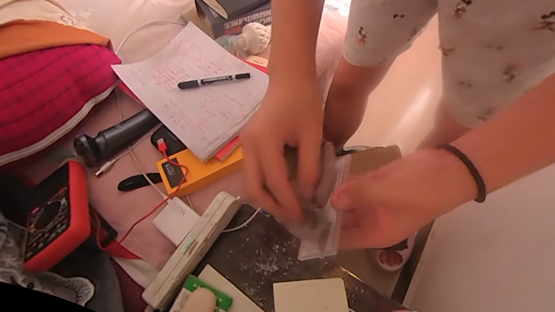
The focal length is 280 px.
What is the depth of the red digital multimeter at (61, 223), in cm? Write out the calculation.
Edge pixels: (61, 166), (56, 264)
Real span ≈ 15.1 cm
Span in pixels = √((61 − 56)² + (264 − 166)²) = 98 px
Distance from the camera = focal length × real span ÷ span in pixels = 280 × 15.1 ÷ 98 = 43.1 cm
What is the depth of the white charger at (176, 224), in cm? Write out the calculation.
Edge pixels: (188, 205), (164, 235)
Real span ≈ 6.2 cm
Span in pixels = √((188 − 164)² + (235 − 205)²) = 38 px
Distance from the camera = focal length × real span ÷ span in pixels = 280 × 6.2 ÷ 38 = 45.7 cm
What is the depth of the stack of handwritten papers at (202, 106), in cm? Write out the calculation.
Edge pixels: (117, 64), (211, 157)
Real span ≈ 26.6 cm
Span in pixels = √((211 − 117)² + (157 − 64)²) = 132 px
Distance from the camera = focal length × real span ÷ span in pixels = 280 × 26.6 ÷ 132 = 56.4 cm
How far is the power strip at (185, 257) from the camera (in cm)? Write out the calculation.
Edge pixels: (232, 195), (149, 307)
Real span ≈ 21.6 cm
Span in pixels = √((232 − 149)² + (307 − 195)²) = 139 px
Distance from the camera = focal length × real span ÷ span in pixels = 280 × 21.6 ÷ 139 = 43.5 cm
